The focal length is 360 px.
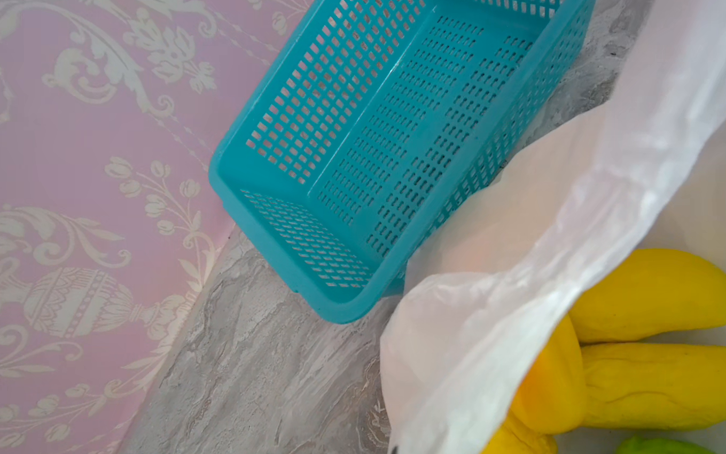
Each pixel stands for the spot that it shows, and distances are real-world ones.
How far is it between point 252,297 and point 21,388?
0.260 meters

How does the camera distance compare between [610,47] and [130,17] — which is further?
[130,17]

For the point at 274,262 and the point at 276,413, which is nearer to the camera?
the point at 274,262

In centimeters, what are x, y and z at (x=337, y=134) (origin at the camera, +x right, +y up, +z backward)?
(-2.8, 10.6, -46.8)

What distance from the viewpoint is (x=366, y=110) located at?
0.470 metres

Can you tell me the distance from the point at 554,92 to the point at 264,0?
1.264ft

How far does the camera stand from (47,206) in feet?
1.393

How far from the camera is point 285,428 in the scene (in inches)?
14.87

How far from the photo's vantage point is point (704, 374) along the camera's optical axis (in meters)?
0.174

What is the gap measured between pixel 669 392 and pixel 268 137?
0.417m

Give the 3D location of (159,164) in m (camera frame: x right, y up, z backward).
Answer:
(-0.241, 0.068, -0.483)

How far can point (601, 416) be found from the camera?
7.75 inches

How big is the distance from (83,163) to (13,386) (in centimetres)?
24.8

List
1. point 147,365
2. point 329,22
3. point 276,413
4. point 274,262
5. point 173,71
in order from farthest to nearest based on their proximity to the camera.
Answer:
1. point 147,365
2. point 173,71
3. point 329,22
4. point 276,413
5. point 274,262

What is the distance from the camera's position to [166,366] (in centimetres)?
52.2

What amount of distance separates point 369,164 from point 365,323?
17.7 centimetres

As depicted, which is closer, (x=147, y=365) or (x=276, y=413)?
(x=276, y=413)

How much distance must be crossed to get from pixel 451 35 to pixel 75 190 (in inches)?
17.58

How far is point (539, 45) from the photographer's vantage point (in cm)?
23.7

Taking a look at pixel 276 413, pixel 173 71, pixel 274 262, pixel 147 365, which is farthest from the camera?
pixel 147 365

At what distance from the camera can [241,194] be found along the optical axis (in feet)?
1.277

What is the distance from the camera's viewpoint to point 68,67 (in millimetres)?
405

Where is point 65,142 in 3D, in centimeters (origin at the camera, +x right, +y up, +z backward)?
(-29.6, 7.8, -42.0)
